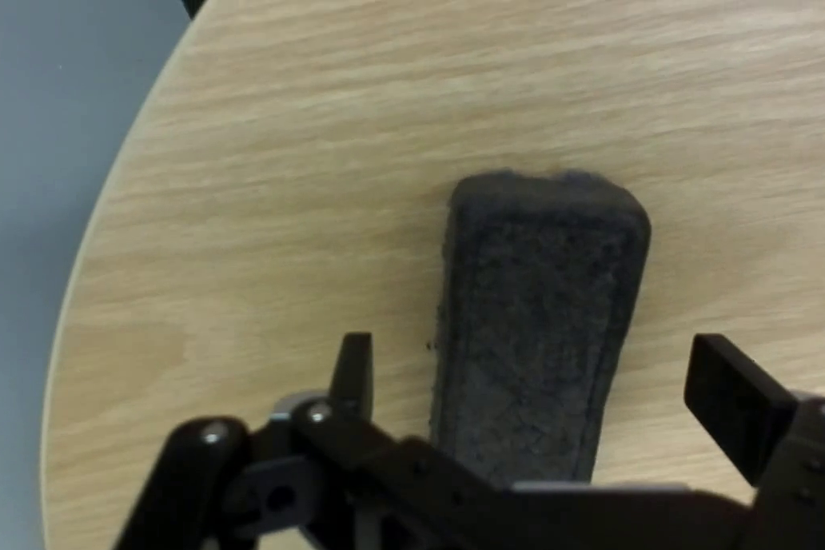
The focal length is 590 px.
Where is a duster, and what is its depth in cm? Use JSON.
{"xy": [533, 320], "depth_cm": 15.7}
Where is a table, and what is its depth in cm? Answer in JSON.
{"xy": [181, 241], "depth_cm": 16.9}
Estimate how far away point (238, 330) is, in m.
0.182
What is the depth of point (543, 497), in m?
0.093
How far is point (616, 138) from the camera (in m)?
0.157
